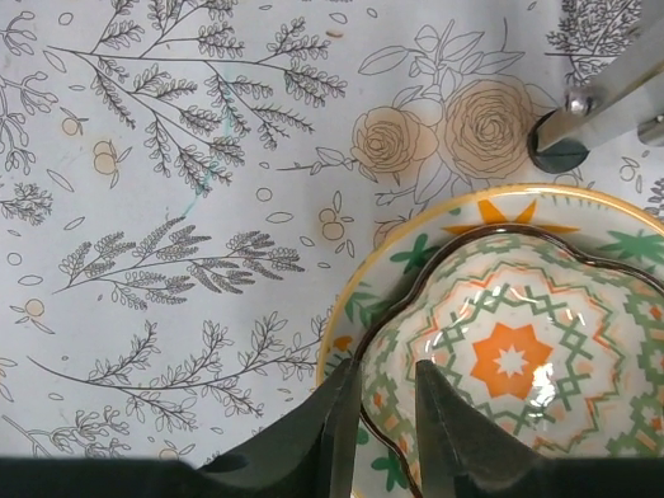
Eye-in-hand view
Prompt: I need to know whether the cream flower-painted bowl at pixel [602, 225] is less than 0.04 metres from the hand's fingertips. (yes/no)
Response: no

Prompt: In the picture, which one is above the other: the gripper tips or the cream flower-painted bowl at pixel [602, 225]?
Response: the cream flower-painted bowl at pixel [602, 225]

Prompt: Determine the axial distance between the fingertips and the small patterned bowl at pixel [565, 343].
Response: 2.1 centimetres

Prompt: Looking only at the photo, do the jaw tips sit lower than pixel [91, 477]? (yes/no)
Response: no

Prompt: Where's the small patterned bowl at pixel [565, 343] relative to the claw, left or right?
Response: right

